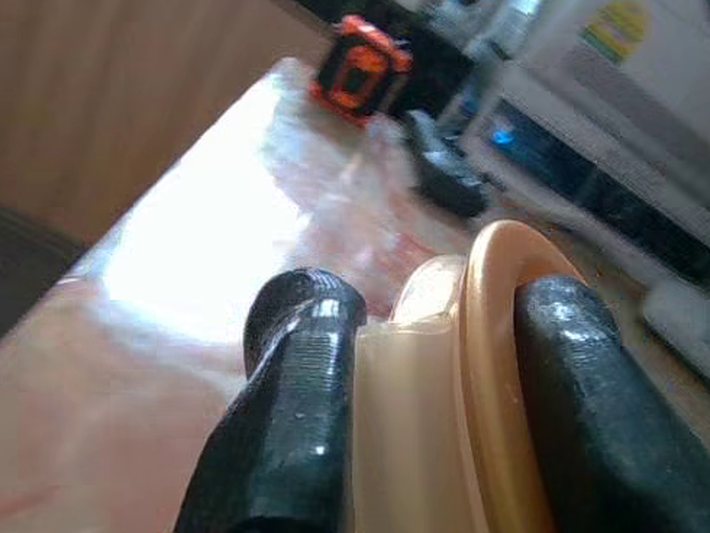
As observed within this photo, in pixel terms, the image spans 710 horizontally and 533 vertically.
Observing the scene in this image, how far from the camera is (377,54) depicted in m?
0.602

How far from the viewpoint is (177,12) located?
955 millimetres

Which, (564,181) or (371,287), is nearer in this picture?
(371,287)

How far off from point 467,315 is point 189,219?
26.7 centimetres

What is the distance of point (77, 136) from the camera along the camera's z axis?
1049 mm

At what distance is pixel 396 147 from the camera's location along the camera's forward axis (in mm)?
663

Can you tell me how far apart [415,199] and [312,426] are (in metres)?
0.504

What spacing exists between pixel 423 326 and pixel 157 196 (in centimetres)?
27.2

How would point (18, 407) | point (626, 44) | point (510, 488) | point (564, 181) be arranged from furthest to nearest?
point (564, 181), point (626, 44), point (18, 407), point (510, 488)

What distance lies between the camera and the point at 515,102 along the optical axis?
925mm

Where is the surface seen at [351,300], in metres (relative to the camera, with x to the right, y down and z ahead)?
(0.000, 0.005, 0.093)

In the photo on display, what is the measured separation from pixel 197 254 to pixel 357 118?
1.244 ft

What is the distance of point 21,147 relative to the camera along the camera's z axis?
1061mm

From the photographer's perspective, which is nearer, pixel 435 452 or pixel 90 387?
pixel 435 452

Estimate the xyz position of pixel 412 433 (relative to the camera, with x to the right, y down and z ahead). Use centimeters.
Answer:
(0.7, 2.0, 7.1)

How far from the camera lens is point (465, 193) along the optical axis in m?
0.576

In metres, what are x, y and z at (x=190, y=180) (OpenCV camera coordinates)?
(-0.096, -0.050, 0.356)

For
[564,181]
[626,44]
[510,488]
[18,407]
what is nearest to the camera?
[510,488]

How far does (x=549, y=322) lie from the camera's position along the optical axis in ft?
0.253

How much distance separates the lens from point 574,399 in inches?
2.55

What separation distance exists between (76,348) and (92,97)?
3.043 ft

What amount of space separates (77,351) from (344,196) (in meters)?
0.281

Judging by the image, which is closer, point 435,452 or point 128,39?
point 435,452
